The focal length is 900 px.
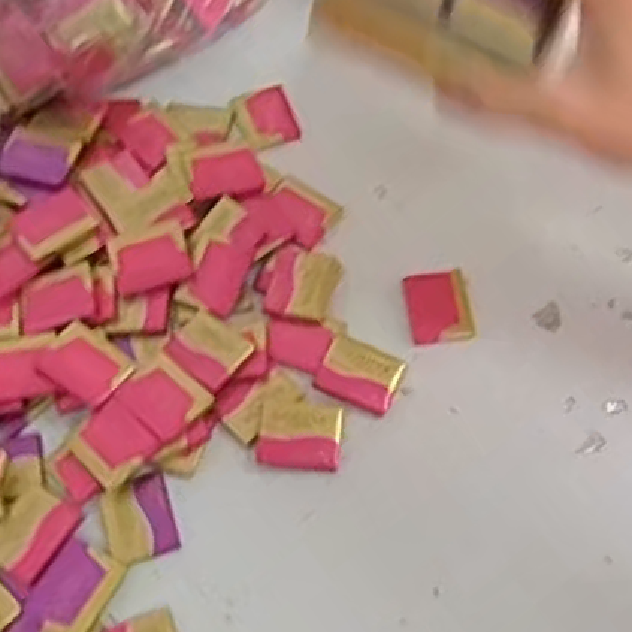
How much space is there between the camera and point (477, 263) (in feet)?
1.567

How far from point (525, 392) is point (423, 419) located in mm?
53

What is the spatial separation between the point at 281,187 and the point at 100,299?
11.8 centimetres

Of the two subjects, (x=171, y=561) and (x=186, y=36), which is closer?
(x=171, y=561)

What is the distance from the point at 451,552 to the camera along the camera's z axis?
1.340ft

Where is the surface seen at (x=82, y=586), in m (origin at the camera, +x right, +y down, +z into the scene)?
(-0.105, 0.122, 0.405)

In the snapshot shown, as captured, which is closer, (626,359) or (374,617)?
(374,617)

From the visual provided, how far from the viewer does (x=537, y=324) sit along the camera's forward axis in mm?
461

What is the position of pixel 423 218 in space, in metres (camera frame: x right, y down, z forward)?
(0.059, -0.053, 0.496)

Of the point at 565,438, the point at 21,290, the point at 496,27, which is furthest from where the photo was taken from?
the point at 21,290

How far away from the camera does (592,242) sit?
48.2 cm

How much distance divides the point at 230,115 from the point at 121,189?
8.3 cm

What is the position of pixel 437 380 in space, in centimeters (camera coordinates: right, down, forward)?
(6.1, 3.2, 44.7)

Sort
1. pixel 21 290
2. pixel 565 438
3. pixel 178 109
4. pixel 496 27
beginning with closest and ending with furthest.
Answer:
pixel 496 27, pixel 565 438, pixel 21 290, pixel 178 109

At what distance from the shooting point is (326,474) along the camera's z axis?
0.429m

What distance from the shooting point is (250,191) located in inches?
19.70

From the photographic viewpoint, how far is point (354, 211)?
19.83 inches

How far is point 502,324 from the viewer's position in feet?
1.507

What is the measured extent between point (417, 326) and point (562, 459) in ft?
0.323

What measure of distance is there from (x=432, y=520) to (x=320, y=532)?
0.053m

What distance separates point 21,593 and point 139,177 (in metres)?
0.230

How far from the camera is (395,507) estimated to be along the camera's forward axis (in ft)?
1.380
